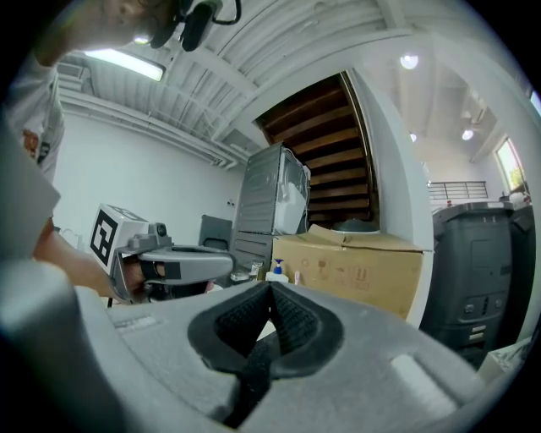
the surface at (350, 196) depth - 6.7 ft.
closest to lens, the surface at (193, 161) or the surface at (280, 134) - The surface at (280, 134).
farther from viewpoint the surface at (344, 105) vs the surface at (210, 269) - The surface at (344, 105).
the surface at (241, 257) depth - 3.6 ft.
